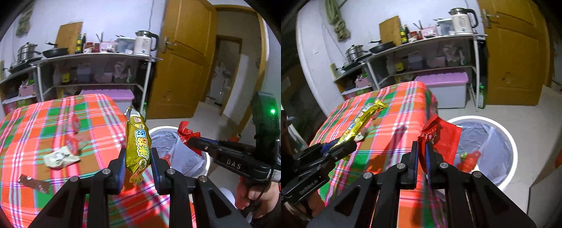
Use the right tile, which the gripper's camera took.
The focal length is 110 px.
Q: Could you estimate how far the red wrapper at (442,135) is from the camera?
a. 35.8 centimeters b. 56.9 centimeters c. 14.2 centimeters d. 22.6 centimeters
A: c
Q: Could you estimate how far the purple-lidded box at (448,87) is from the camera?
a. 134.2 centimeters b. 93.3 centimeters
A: b
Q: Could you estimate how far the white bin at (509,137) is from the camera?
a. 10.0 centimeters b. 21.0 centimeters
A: b
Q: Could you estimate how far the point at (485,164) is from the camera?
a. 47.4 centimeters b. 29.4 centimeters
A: b
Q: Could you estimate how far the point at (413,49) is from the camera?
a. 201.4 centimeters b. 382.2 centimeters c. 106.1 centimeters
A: c
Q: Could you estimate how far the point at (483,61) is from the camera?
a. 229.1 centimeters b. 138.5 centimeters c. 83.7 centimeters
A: c
